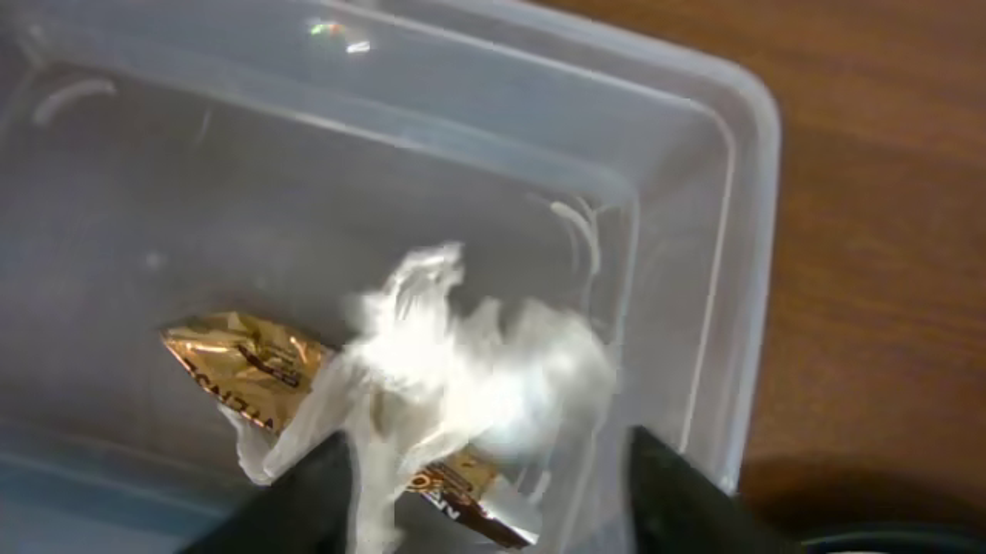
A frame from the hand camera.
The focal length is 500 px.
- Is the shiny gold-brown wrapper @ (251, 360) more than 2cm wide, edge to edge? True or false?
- True.
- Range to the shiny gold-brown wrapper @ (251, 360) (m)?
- Its depth is about 0.201m.
